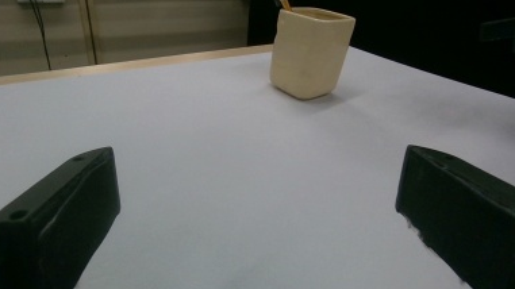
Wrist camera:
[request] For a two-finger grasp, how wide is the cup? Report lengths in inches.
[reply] Around 3.9 inches.
